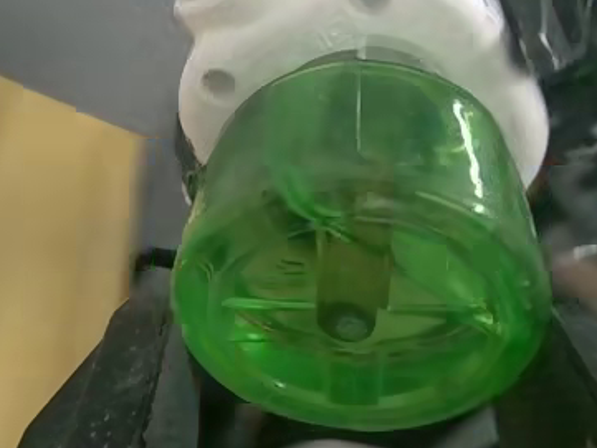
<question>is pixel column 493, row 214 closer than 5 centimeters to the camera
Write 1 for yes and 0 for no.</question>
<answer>0</answer>
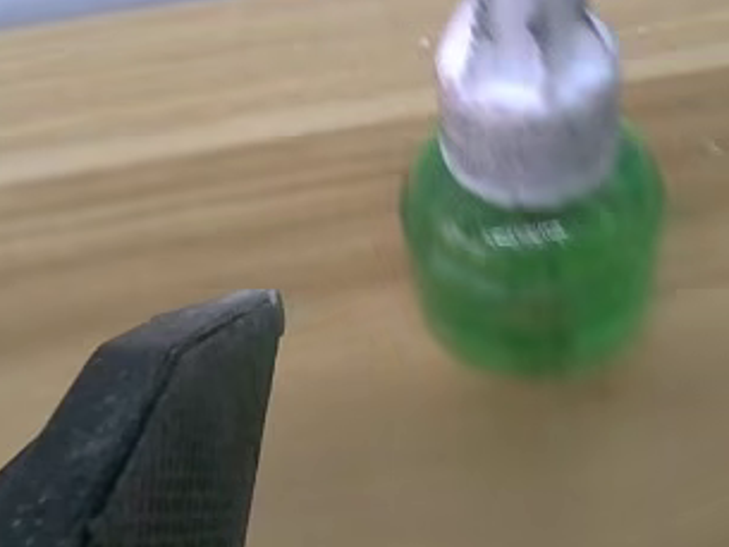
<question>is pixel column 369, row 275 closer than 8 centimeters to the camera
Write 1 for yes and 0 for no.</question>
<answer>0</answer>
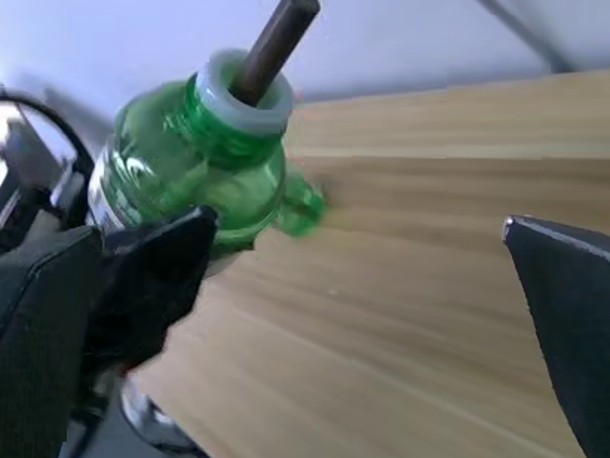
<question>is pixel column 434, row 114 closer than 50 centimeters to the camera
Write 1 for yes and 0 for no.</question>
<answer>1</answer>
